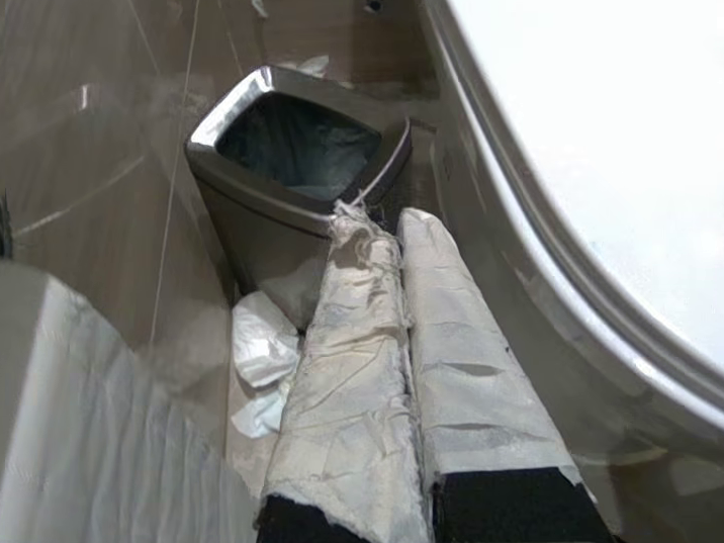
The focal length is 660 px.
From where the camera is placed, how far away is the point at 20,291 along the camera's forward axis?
0.249 metres

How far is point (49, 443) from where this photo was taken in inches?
9.46

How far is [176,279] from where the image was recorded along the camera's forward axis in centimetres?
69.8

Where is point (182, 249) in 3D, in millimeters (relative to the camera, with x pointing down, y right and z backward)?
(-25, -202, -734)

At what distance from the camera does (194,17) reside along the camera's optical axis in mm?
875

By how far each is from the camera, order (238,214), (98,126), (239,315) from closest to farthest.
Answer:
(98,126) < (238,214) < (239,315)

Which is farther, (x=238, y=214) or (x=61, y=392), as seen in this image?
(x=238, y=214)

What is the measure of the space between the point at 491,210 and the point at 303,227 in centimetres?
21.0

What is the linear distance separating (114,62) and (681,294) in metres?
0.488

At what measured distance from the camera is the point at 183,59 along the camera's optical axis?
80.6cm

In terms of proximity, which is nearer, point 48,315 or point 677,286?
point 48,315

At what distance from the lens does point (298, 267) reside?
0.759 m

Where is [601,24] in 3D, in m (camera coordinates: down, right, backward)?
(-0.198, 0.192, -0.532)

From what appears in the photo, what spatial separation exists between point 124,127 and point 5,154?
215 mm

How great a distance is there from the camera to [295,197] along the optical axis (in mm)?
677

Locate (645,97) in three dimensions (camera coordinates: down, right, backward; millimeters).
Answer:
(-128, 209, -489)

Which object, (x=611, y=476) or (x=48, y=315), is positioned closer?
(x=48, y=315)

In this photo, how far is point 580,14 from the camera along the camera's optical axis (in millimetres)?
542

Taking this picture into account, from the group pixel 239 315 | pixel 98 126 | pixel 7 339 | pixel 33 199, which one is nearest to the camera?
pixel 7 339

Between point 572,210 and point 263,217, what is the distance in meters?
0.357

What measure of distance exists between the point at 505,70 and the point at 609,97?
0.082 metres

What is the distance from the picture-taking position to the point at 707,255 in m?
0.423

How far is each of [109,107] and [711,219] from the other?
470 millimetres
